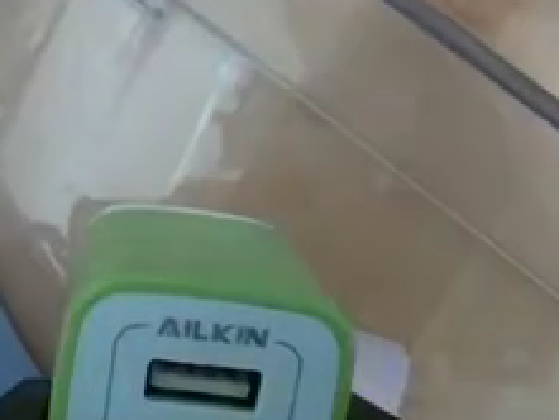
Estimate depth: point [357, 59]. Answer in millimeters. Point [357, 59] sits about 169 mm away.
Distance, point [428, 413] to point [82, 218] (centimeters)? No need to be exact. Roughly 8 cm.
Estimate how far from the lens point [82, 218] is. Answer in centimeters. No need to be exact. About 17 cm.
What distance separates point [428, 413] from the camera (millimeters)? Maybe 174 mm.
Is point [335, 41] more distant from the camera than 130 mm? yes
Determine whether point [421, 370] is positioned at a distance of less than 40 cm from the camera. yes
